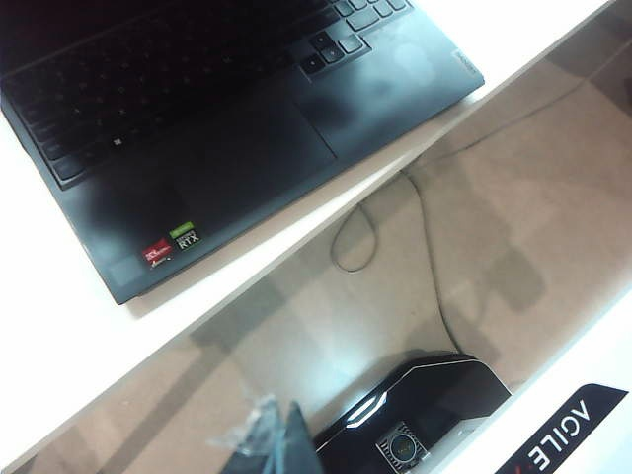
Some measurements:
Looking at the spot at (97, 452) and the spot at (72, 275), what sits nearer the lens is the spot at (72, 275).
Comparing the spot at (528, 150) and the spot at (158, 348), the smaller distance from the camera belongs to the spot at (158, 348).
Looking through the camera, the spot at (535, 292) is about 114.7 cm away.
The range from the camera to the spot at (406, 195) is 120.9 cm.
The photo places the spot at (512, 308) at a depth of 112.9 cm.
